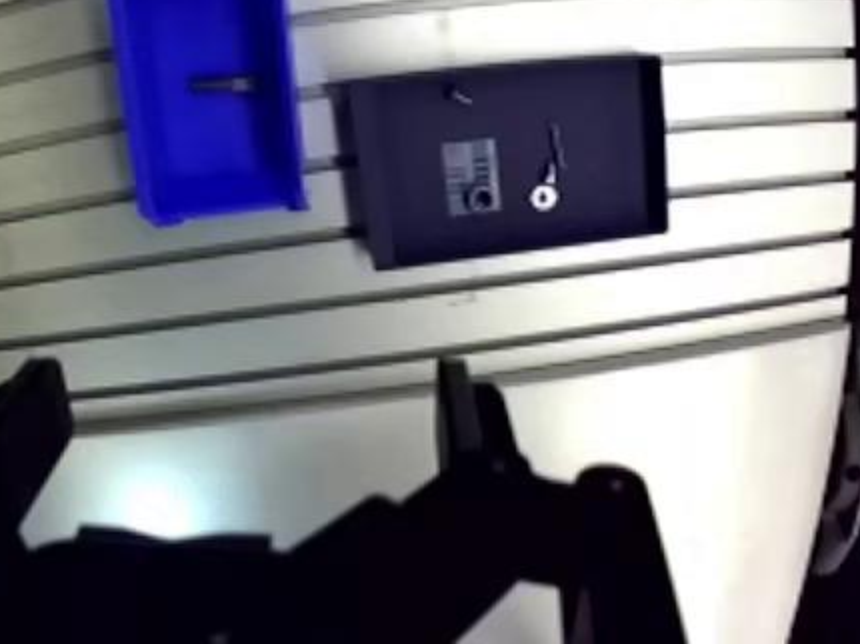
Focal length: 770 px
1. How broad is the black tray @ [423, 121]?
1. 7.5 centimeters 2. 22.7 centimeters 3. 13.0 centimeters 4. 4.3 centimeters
3
